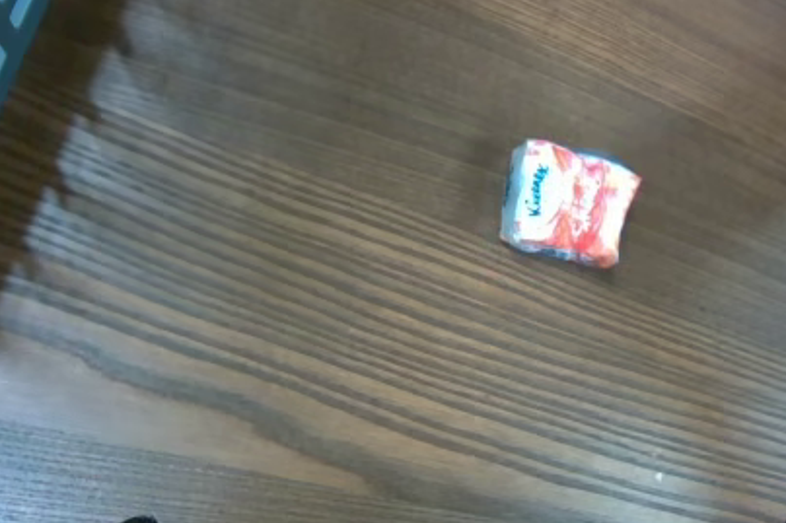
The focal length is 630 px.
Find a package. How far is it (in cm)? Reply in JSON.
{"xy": [572, 189], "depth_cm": 33.4}
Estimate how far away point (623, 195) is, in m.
0.34
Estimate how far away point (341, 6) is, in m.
0.33
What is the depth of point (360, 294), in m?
0.33
